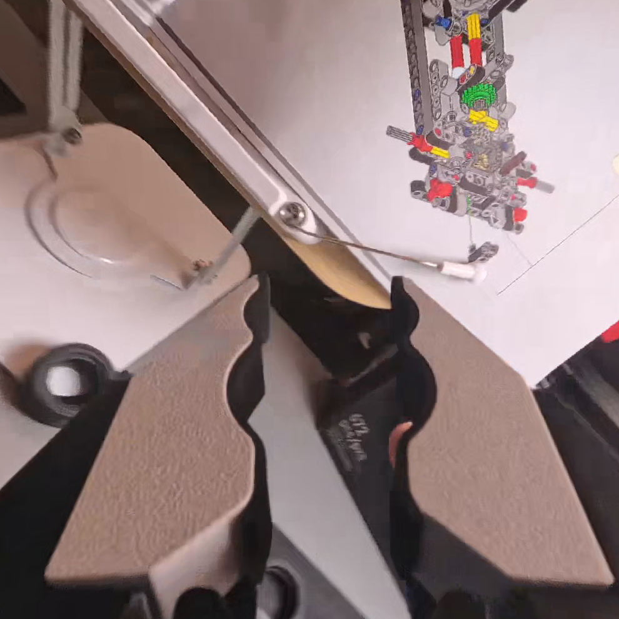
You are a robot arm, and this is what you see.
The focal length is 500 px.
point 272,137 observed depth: 9 inches
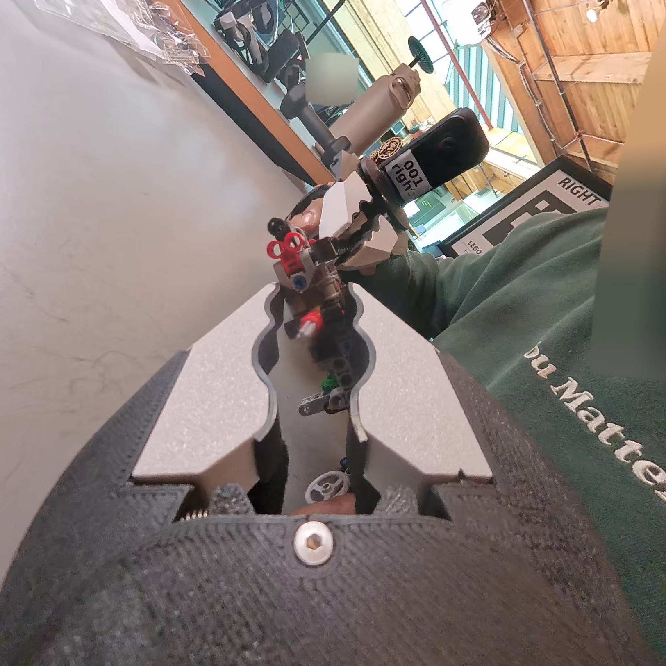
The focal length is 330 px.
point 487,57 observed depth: 172 inches
